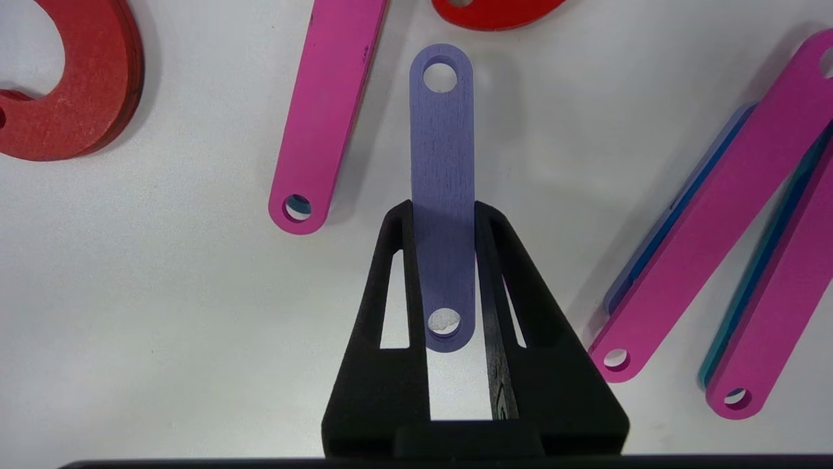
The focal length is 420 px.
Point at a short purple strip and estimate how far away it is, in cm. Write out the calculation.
Position in the image: (443, 144)
Edges: (440, 43), (445, 352)
Size in pixels = √((445 - 440)² + (352 - 43)²) = 309 px
True size ≈ 8.7 cm
Depth = focal length × true size / size in pixels = 420 × 8.7 / 309 = 11.8 cm
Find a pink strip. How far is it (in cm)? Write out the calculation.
Position in the image: (328, 111)
Edges: (290, 104), (356, 120)
Size in pixels = √((356 - 290)² + (120 - 104)²) = 68 px
True size ≈ 2.1 cm
Depth = focal length × true size / size in pixels = 420 × 2.1 / 68 = 13.0 cm
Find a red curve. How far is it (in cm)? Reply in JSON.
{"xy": [84, 98], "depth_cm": 13.5}
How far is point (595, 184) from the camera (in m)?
0.146
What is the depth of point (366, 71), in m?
0.133
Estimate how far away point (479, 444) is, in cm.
5.7
